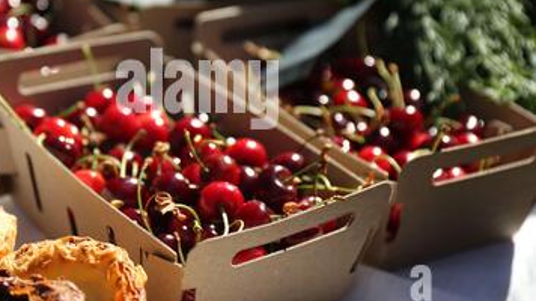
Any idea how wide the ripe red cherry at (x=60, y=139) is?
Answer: 2.1 cm
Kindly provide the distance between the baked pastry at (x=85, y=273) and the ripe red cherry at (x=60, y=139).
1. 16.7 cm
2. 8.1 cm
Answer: 1.
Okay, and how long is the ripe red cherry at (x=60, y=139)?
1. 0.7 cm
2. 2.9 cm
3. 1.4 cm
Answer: 2.
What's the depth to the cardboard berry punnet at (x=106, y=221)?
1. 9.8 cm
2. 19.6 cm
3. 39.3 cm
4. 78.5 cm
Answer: 4.
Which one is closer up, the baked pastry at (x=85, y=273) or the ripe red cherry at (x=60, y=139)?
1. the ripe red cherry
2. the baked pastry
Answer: 2.
